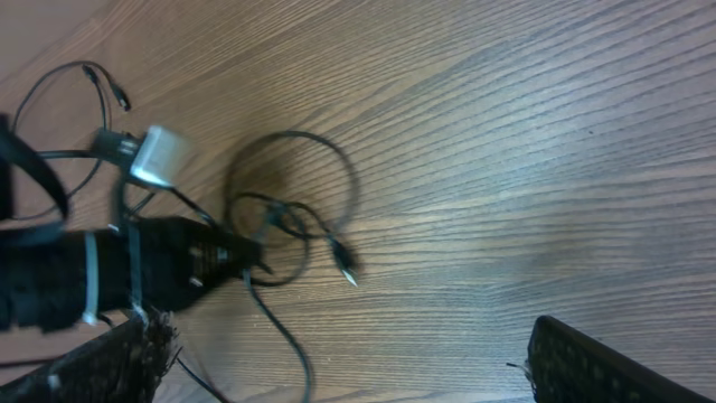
(1) Could you tell me how far apart the spot at pixel column 393, row 333 and the spot at pixel column 363, row 317 really are, in cm?
Solution: 3.3 cm
(2) So is the spot at pixel column 329, row 305 further from the camera than 79 cm, would you say? (yes/no)
Solution: no
(3) Please determine how far apart the spot at pixel column 553, row 290 and the spot at pixel column 329, row 305 are. Report lengths in cm.
Solution: 20.6 cm
(4) In the actual world, the spot at pixel column 634, row 226 is how far from the spot at pixel column 210, row 110, in cm?
Solution: 43.6 cm
